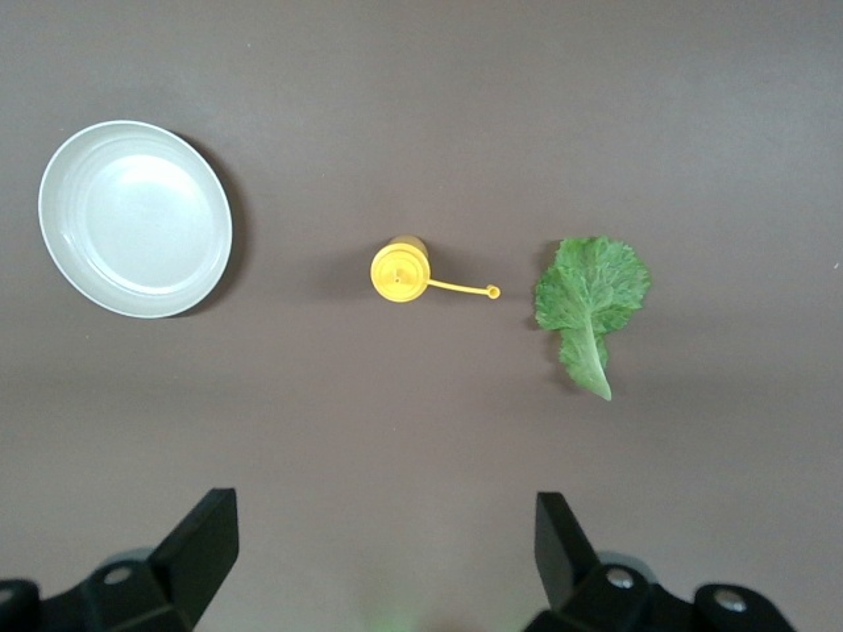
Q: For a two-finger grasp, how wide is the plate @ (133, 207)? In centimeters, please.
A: About 19.7 cm.
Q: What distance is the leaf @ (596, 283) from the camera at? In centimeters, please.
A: About 53.0 cm.
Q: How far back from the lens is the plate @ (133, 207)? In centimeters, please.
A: About 53.1 cm.
